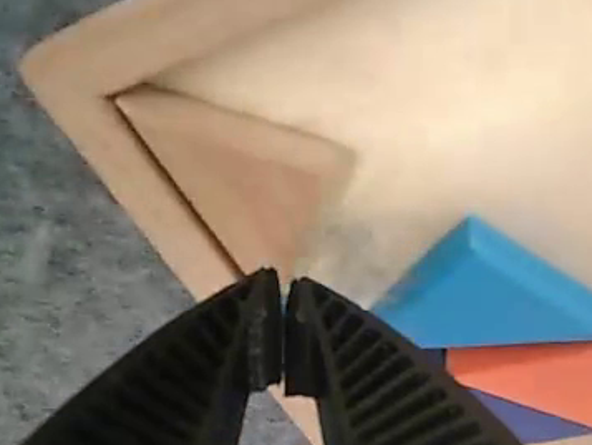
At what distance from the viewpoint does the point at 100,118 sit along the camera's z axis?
0.396 ft

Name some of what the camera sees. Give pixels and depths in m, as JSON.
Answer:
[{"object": "tan corner triangle", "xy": [237, 180], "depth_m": 0.125}]

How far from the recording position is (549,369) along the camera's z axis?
13.8 cm

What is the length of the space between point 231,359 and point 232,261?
0.111ft

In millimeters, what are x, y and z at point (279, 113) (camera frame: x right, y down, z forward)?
(-3, -18, 120)

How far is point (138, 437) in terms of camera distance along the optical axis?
9.3 cm

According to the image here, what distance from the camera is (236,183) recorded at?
12.6 cm

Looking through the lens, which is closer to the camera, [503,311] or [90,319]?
[503,311]

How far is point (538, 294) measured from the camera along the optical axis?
0.421ft

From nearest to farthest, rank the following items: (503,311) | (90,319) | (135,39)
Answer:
(135,39)
(503,311)
(90,319)

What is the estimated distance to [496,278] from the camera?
0.417 feet

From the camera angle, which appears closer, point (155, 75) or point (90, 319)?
point (155, 75)

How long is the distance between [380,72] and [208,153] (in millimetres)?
31

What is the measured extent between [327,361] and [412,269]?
0.035 metres

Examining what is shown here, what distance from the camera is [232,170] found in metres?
0.124

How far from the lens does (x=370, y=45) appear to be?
0.111 meters

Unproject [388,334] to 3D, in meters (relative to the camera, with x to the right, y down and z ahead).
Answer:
(0.014, 0.017, 0.113)
